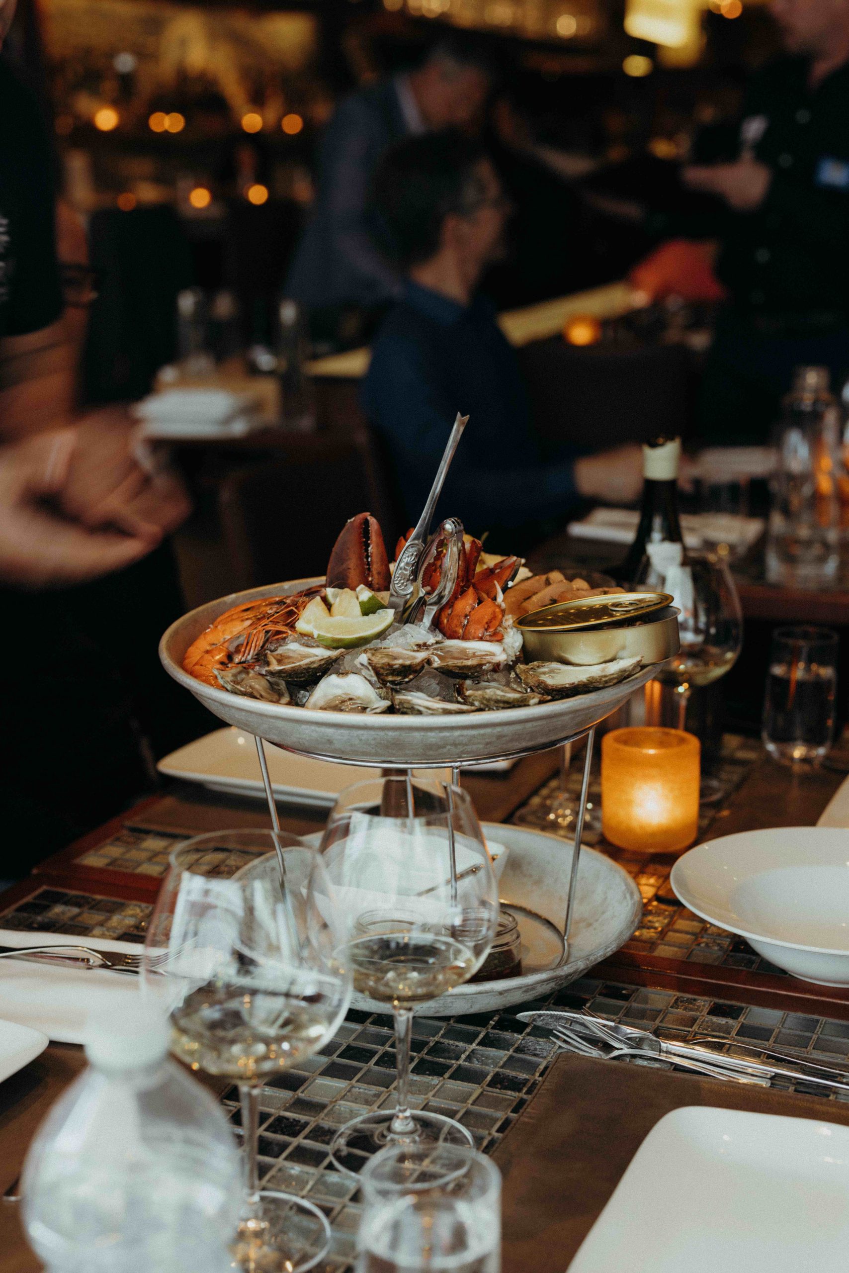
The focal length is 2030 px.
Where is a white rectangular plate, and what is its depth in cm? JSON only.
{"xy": [284, 771], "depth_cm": 184.0}
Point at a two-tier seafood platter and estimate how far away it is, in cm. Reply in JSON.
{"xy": [405, 655], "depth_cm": 133.5}
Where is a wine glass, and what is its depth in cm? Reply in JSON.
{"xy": [406, 922], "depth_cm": 119.5}
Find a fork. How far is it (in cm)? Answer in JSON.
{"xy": [639, 1051], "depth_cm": 134.4}
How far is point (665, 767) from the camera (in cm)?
165.6
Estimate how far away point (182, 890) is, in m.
1.124
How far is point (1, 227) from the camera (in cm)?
208.4
